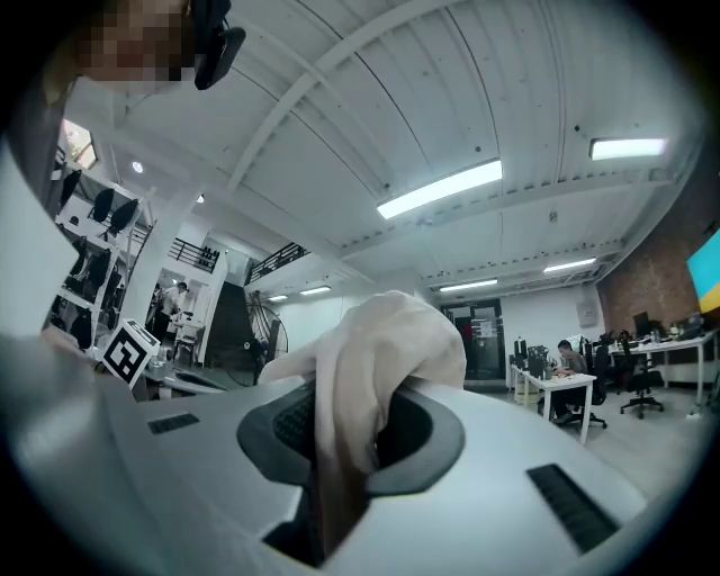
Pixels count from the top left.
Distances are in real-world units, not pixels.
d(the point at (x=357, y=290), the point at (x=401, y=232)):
7.1 feet.
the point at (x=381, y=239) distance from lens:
8.7 feet.
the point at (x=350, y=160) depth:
5.1 feet.
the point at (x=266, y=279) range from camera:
17.3 feet.
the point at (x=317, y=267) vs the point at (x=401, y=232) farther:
The point at (x=317, y=267).
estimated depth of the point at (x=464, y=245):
9.0 feet.
